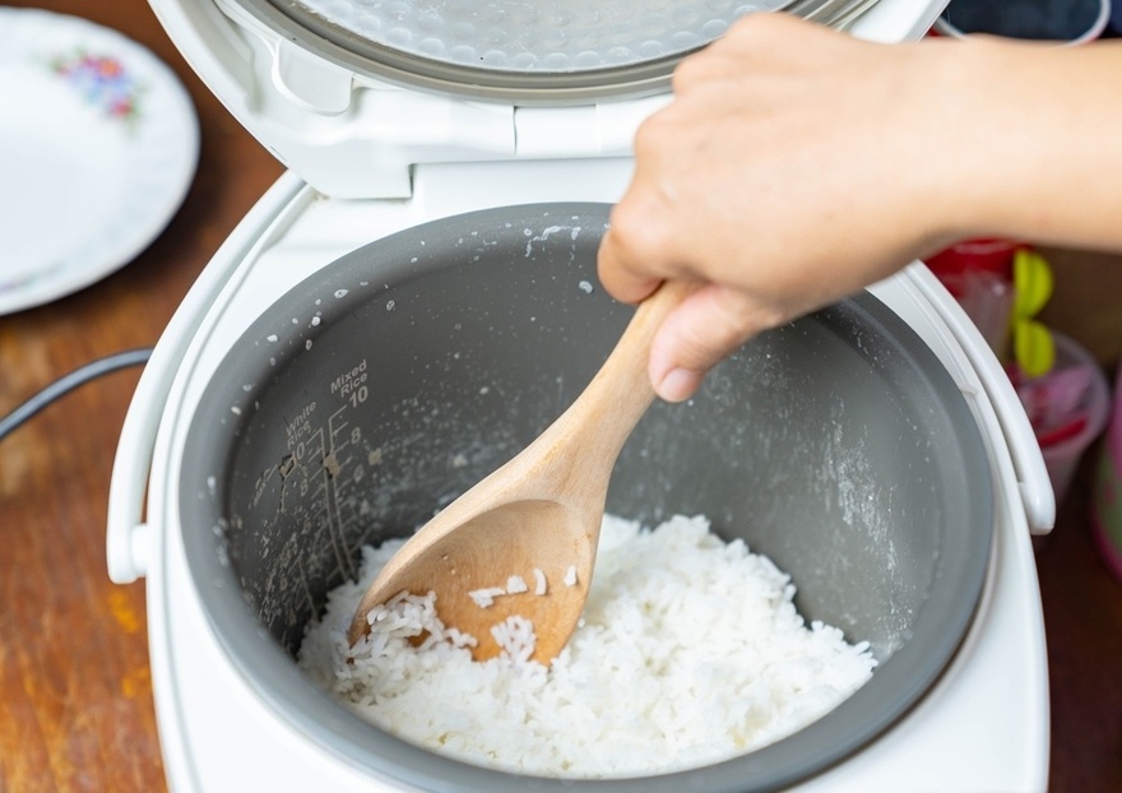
Not the pixel distance, the real one: how far is the wooden rice paddle located at column 533, row 513 from the rice cooker handle located at column 167, row 370?
A) 5 inches B) 20 inches C) 10 inches D) 42 inches
=> A
depth from camera for the wooden rice paddle
A) 21 inches B) 204 inches C) 45 inches D) 96 inches
=> A
